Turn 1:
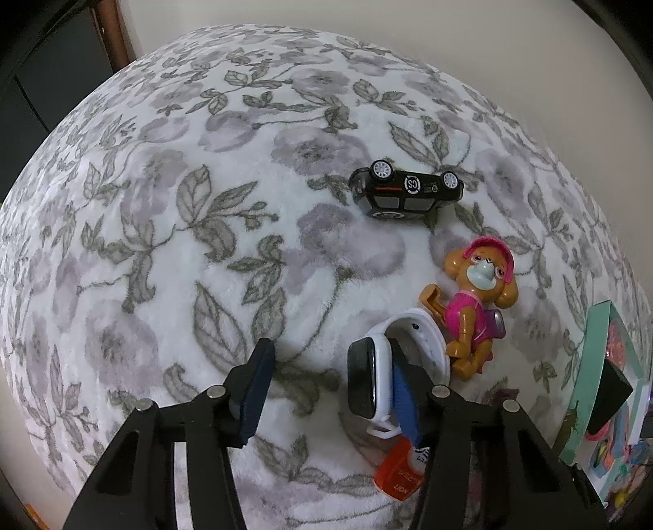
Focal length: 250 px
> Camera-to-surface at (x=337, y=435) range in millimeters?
111 mm, roughly.
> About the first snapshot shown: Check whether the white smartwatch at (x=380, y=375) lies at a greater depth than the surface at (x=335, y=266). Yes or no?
no
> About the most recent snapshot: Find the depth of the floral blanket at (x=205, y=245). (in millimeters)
Around 137 mm.
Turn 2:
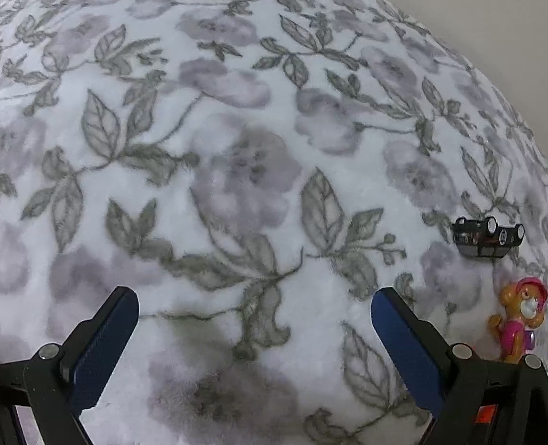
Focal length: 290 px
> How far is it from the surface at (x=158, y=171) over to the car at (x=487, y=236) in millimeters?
approx 211 mm
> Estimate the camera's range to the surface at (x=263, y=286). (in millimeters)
I'd estimate 145 mm.
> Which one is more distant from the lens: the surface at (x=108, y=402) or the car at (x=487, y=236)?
The car at (x=487, y=236) lies farther out.
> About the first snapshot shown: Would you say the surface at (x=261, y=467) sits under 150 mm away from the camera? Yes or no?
yes
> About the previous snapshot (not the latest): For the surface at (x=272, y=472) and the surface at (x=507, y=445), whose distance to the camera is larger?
The more distant is the surface at (x=272, y=472).
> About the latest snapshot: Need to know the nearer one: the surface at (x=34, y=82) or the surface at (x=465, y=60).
The surface at (x=34, y=82), by the look of it.
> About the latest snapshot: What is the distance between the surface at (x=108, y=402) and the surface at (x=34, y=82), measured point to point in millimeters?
That's roughly 231 mm.
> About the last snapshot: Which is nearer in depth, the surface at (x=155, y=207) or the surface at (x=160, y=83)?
Should be the surface at (x=155, y=207).
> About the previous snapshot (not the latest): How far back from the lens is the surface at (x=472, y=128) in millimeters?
The camera is 197 mm from the surface at (x=472, y=128).
